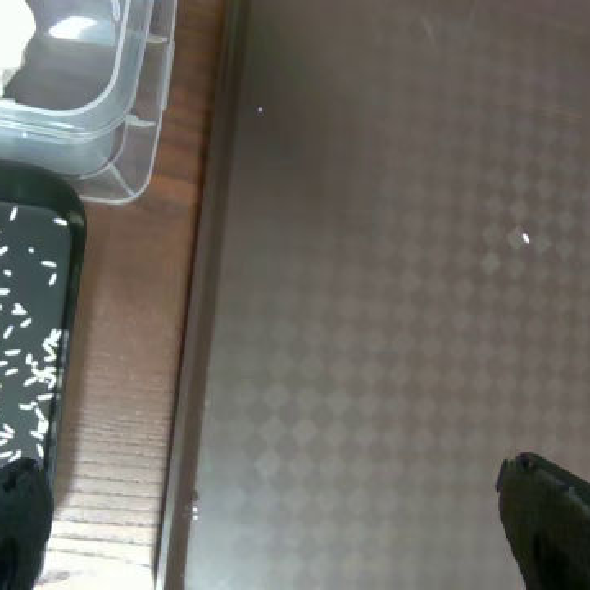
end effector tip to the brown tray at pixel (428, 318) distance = 23.3 centimetres
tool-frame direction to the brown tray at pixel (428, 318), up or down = down
